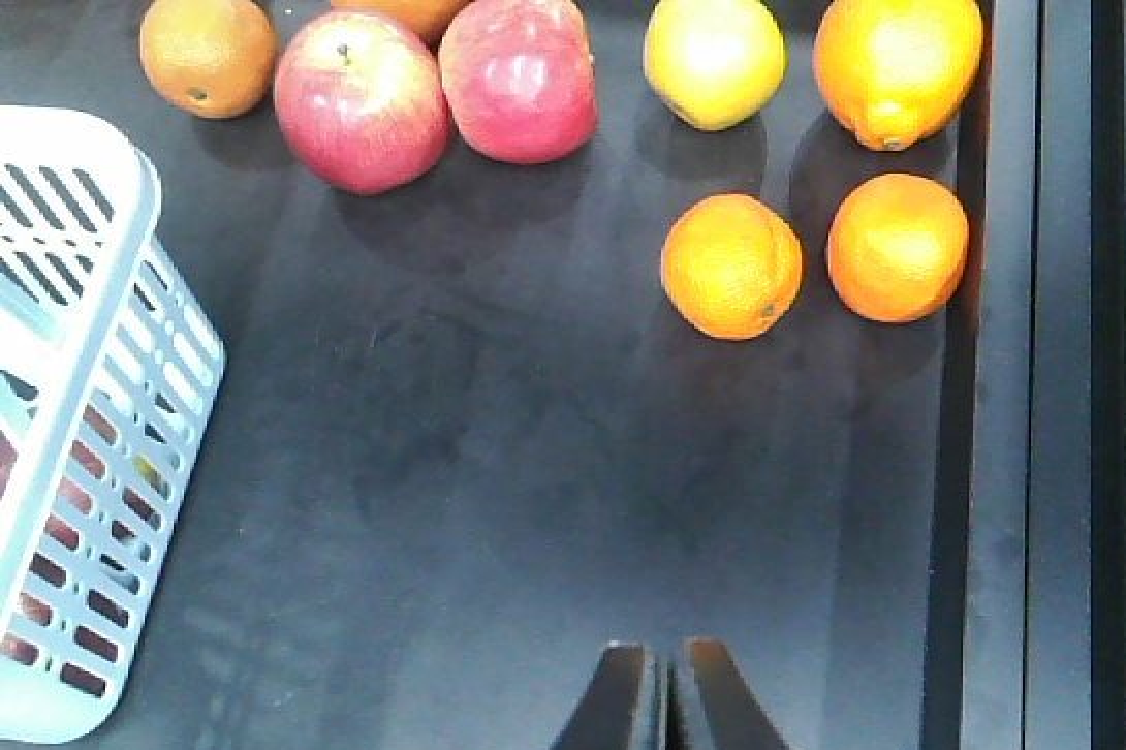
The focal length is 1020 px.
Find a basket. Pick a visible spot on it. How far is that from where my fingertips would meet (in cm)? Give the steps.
Where the fingertips would meet: pixel (663, 719), depth ≈ 12.0 cm
Basket: pixel (112, 356), depth ≈ 45.3 cm
Forward = object depth − fingertip depth = 45.3 − 12.0 = 33.3 cm
Right of the fingertips ≈ -24.1 cm
Down from the fingertips ≈ -7.7 cm
Total distance = √(forward² + right² + down²) = √(33.3² + (-24.1)² + (-7.7)²) = 41.8 cm
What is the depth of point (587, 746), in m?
0.091
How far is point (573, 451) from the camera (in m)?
0.541
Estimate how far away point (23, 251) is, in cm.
52.4
